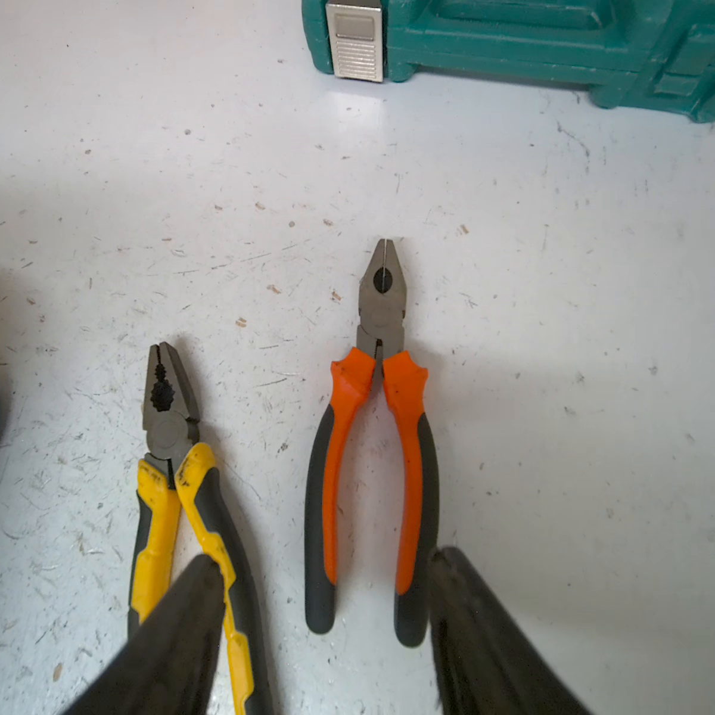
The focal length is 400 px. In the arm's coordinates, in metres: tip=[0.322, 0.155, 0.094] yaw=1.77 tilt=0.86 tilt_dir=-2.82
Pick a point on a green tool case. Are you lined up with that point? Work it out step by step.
Green tool case: at (572, 49)
Spot straight below the gripper: (356, 556)
Error right in the image ~ 0.118 m
Error up in the image ~ 0.225 m
Image right, in the arm's axes = (cos(yaw), sin(yaw)) = (cos(1.77), sin(1.77)) = (-0.198, 0.980)
Image up, in the arm's axes = (-sin(yaw), cos(yaw)) = (-0.980, -0.198)
Move = error right * image right + error up * image up = 0.118 * (-0.198, 0.980) + 0.225 * (-0.980, -0.198) = (-0.244, 0.071) m
New position = tip + move = (0.322, 0.155) + (-0.244, 0.071) = (0.078, 0.226) m
Distance to move = sqrt((-0.244)**2 + 0.071**2) = 0.254 m
Lined up (within 0.02 m)? 0.254 >= 0.02, so no
